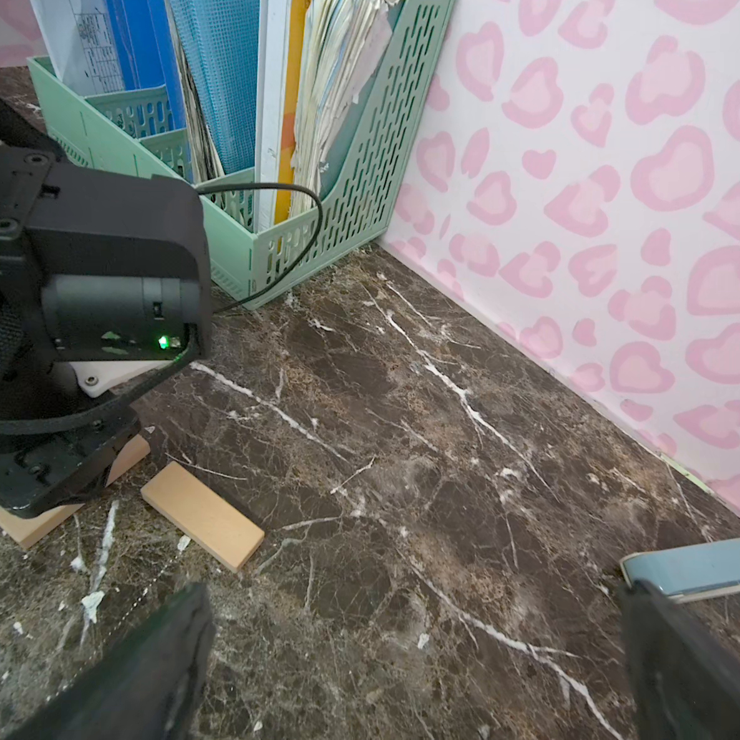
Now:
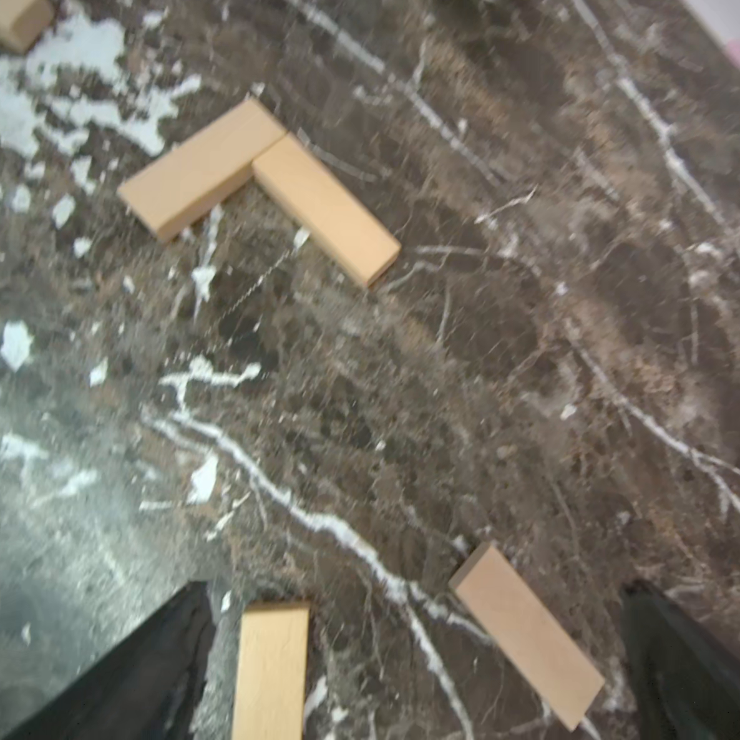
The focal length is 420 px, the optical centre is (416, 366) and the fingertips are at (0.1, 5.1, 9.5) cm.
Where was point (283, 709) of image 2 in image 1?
out of view
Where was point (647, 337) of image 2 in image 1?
[476, 554]
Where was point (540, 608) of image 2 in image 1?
out of view
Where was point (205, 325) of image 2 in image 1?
[91, 648]
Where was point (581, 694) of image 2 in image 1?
out of view
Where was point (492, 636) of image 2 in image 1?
out of view
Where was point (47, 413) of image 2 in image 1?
out of view
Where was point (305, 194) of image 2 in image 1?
[185, 506]
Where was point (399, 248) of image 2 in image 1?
[264, 532]
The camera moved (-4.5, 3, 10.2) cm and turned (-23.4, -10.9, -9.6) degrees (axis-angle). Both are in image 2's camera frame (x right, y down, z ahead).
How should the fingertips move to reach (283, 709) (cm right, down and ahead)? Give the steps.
Same point in image 1: out of view, so can't triangulate
Estimated depth: about 18.7 cm
Right of the camera: about -5.9 cm
Down from the camera: about 14.3 cm
Offset = (right, down, depth) - fingertips = (-5.9, 14.3, 18.7) - (0.1, 5.1, 9.5) = (-6.0, 9.2, 9.2) cm
Between the fingers? no
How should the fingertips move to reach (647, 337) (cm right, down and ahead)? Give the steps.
Same point in image 1: (476, 554)
Lens distortion: small
Corrected for the turn = (476, 554) rotated by (23.4, 10.9, 9.6) degrees = (535, 388)
Parallax in x = 535 - 647 = -112 px
Pixels from centre = 535 - 416 = 119 px
Depth = (focal length * move right - pixels from centre * move ahead) / parallax = (420 * (-4.5) - 119 * 10.2) / (-112) = (-1890 - 1213.8) / (-112) = -3103.8 / (-112) = 27.7 cm
Right of the camera = (x - centre x) * depth / focal length = (647 - 416) * 27.7 / 420 = 15.2 cm
Down from the camera = (y - centre y) * depth / focal length = (337 - 366) * 27.7 / 420 = -1.9 cm
Offset = (right, down, depth) - fingertips = (15.2, -1.9, 27.7) - (0.1, 5.1, 9.5) = (15.1, -7.0, 18.2) cm
Between the fingers? no
